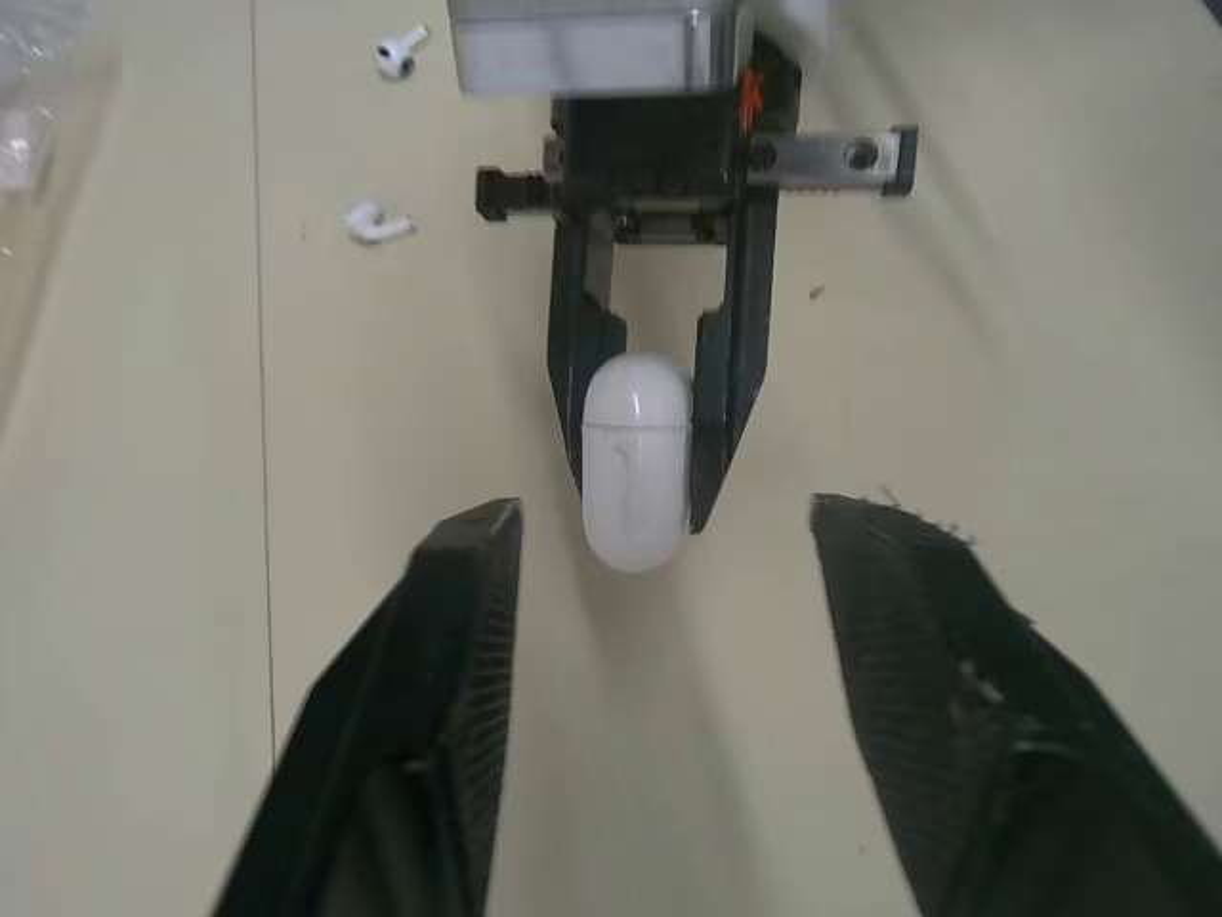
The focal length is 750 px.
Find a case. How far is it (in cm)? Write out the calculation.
Pixel: (634, 486)
Edges: (635, 354), (635, 572)
Size in pixels = 572 - 354 = 218 px
Real size ≈ 4.5 cm
Distance = focal length * real size / size in pixels = 750 * 4.5 / 218 = 15.5 cm
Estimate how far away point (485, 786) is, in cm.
7.3
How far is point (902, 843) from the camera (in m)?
0.077
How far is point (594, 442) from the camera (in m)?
0.152
